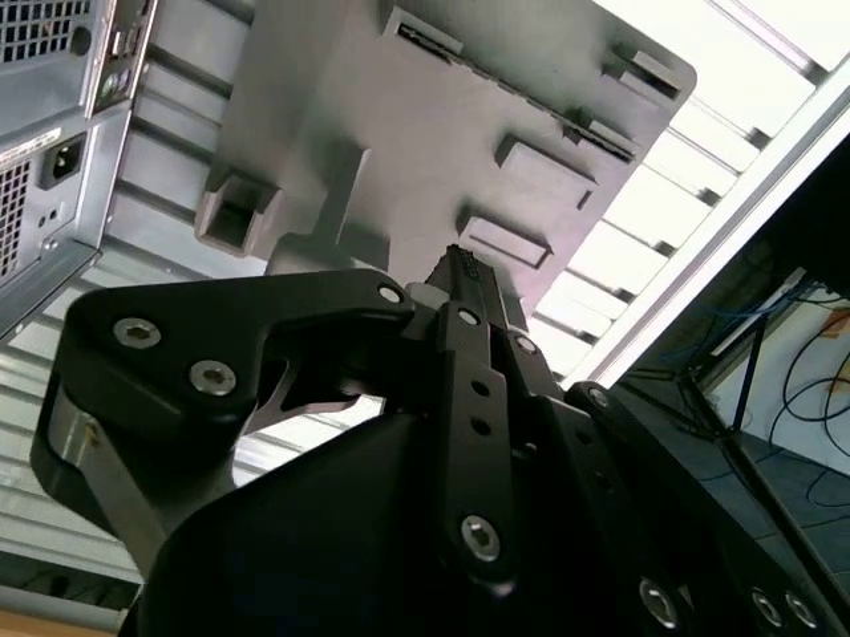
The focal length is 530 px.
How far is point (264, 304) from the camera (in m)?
0.10
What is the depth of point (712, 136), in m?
0.30
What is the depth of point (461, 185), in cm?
30.2
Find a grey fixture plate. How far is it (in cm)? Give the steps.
Position in the image: (328, 80)
Edge pixels: (234, 91), (634, 169)
Span in the image = √((634 - 234)² + (169 - 91)²) = 408 px
Real span ≈ 22.4 cm
Distance = focal length × real span / span in the image = 530 × 22.4 / 408 = 29.1 cm
